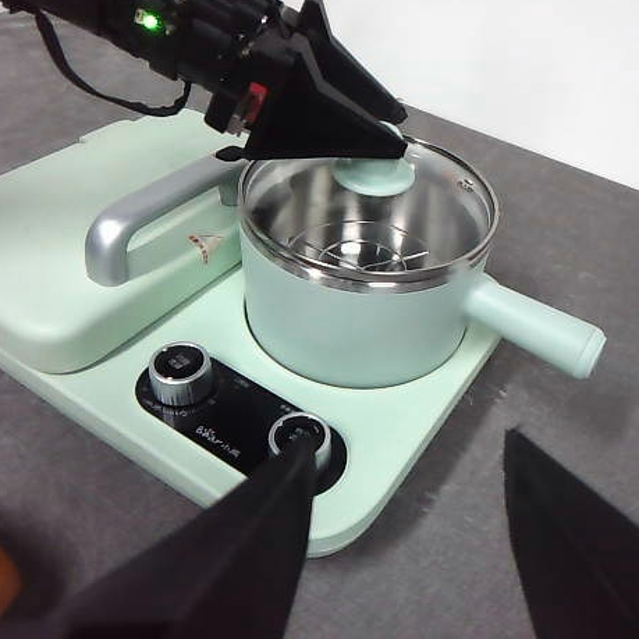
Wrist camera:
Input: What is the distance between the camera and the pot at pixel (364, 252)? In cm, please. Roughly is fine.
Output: 43
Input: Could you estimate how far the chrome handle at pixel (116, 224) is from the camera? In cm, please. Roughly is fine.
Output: 36
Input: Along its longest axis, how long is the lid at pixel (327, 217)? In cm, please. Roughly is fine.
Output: 15
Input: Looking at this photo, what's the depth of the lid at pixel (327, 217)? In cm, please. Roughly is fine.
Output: 43
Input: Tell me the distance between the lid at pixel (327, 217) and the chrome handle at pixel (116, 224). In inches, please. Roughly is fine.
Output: 5
